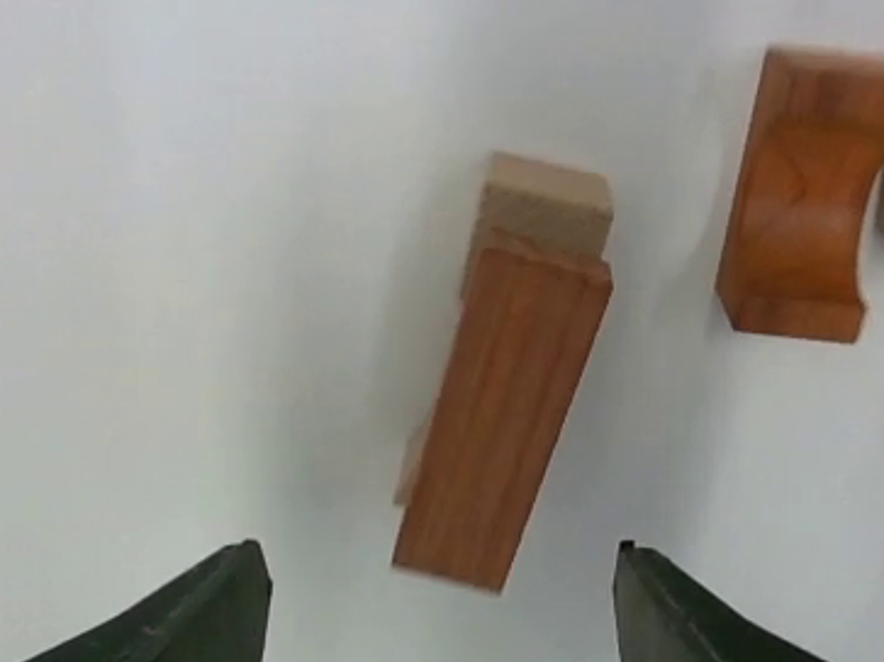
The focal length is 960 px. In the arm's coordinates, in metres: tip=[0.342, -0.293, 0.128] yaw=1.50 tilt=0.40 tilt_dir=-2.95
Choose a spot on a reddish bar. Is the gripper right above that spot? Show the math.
Reddish bar: at (502, 417)
Spot straight below the gripper: (482, 374)
Gap right in the picture ≈ 0.005 m
Gap up in the picture ≈ -0.011 m
Picture right, in the arm's axes = (cos(yaw), sin(yaw)) = (cos(1.50), sin(1.50)) = (0.071, 0.997)
Picture up, in the arm's axes = (-sin(yaw), cos(yaw)) = (-0.997, 0.071)
Move = gap right × picture right + gap up × picture up = 0.005 × (0.071, 0.997) + (-0.011) × (-0.997, 0.071) = (0.011, 0.004) m
Target = tip + move = (0.342, -0.293) + (0.011, 0.004) = (0.353, -0.289) m
Distance to move = √(0.011² + 0.004²) = 0.012 m
Lined up (within 0.02 m)? 0.012 < 0.02, so yes
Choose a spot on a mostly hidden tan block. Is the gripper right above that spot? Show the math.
Mostly hidden tan block: at (544, 203)
Spot straight below the gripper: (482, 374)
Gap right in the picture ≈ 0.013 m
Gap up in the picture ≈ 0.035 m
Picture right, in the arm's axes = (cos(yaw), sin(yaw)) = (cos(1.50), sin(1.50)) = (0.071, 0.997)
Picture up, in the arm's axes = (-sin(yaw), cos(yaw)) = (-0.997, 0.071)
Move = gap right × picture right + gap up × picture up = 0.013 × (0.071, 0.997) + 0.035 × (-0.997, 0.071) = (-0.034, 0.015) m
Target = tip + move = (0.342, -0.293) + (-0.034, 0.015) = (0.308, -0.278) m
Distance to move = √((-0.034)² + 0.015²) = 0.037 m
Lined up (within 0.02 m)? 0.037 ≥ 0.02, so no
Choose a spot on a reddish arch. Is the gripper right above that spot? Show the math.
Reddish arch: at (807, 191)
Spot straight below the gripper: (482, 374)
Gap right in the picture ≈ 0.073 m
Gap up in the picture ≈ 0.034 m
Picture right, in the arm's axes = (cos(yaw), sin(yaw)) = (cos(1.50), sin(1.50)) = (0.071, 0.997)
Picture up, in the arm's axes = (-sin(yaw), cos(yaw)) = (-0.997, 0.071)
Move = gap right × picture right + gap up × picture up = 0.073 × (0.071, 0.997) + 0.034 × (-0.997, 0.071) = (-0.029, 0.075) m
Target = tip + move = (0.342, -0.293) + (-0.029, 0.075) = (0.313, -0.218) m
Distance to move = √((-0.029)² + 0.075²) = 0.080 m
Lined up (within 0.02 m)? 0.080 ≥ 0.02, so no
